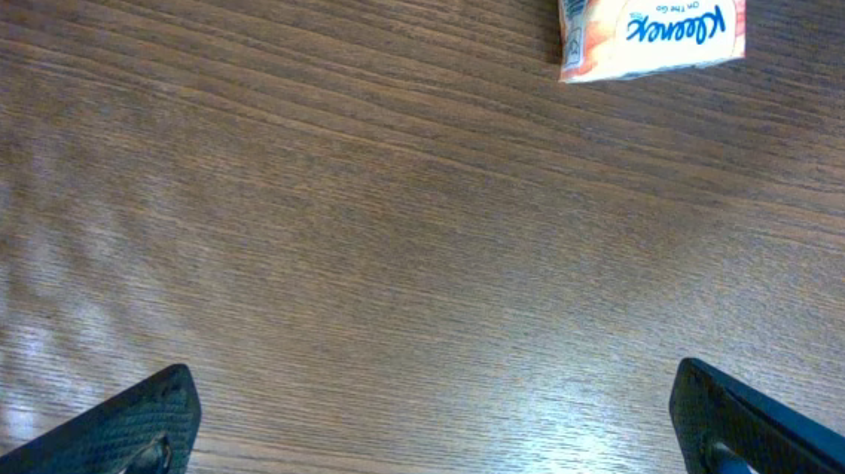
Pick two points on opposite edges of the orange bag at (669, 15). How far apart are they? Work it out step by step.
Real span ≈ 5.3 cm
Edge pixels: (561, 15), (744, 15)
Span in the image = 744 - 561 = 183 px
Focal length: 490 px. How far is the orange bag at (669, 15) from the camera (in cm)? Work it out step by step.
Distance = focal length * real span / span in the image = 490 * 5.3 / 183 = 14.2 cm
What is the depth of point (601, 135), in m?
0.183
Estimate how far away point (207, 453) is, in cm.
21.2
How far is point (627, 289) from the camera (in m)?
0.197
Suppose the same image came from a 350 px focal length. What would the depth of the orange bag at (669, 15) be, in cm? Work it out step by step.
Distance = focal length * real span / span in the image = 350 * 5.3 / 183 = 10.1 cm
